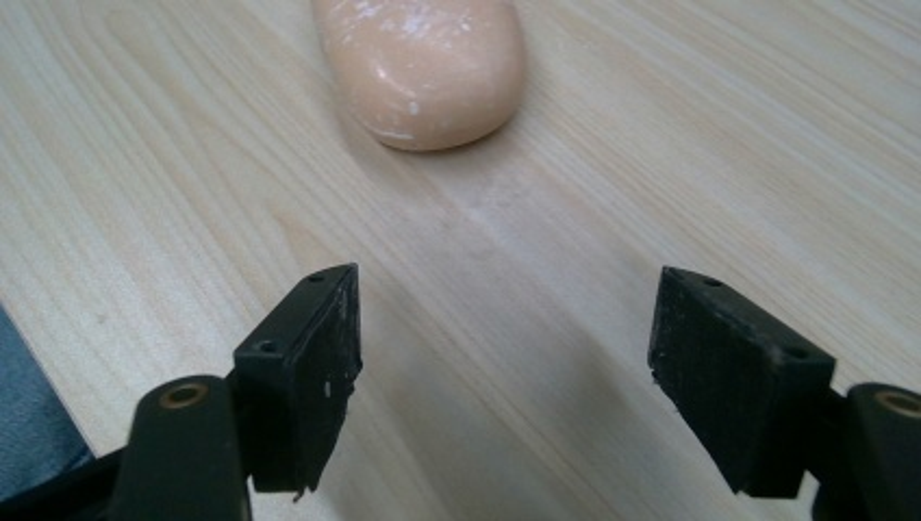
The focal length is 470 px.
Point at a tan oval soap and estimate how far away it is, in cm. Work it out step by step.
Location: (424, 55)
Endpoints: (335, 74), (524, 74)
Size in pixels = 524 - 335 = 189 px
Physical size ≈ 5.2 cm
Depth = focal length * physical size / size in pixels = 470 * 5.2 / 189 = 12.9 cm
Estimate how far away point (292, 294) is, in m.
0.079
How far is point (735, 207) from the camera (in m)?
0.141
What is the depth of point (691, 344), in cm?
8.1
